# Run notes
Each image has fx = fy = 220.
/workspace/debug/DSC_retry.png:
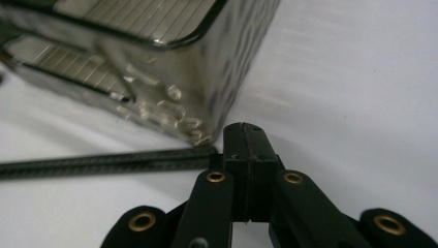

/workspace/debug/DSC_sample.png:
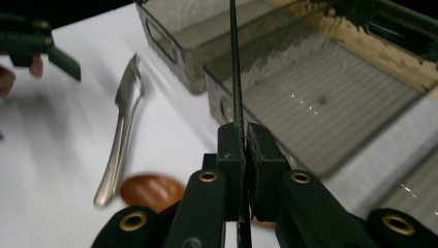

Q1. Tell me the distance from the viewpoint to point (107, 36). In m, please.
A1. about 0.394 m

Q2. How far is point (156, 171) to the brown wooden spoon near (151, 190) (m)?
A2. about 0.031 m

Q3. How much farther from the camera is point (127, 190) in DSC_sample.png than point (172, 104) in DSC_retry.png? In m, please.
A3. 0.125 m

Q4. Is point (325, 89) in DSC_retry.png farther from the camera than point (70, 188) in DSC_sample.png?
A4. no

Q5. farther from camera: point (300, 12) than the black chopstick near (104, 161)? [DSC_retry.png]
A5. yes

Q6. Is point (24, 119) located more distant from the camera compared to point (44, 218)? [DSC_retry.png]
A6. yes

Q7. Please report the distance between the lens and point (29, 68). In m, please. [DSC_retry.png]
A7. about 0.123 m

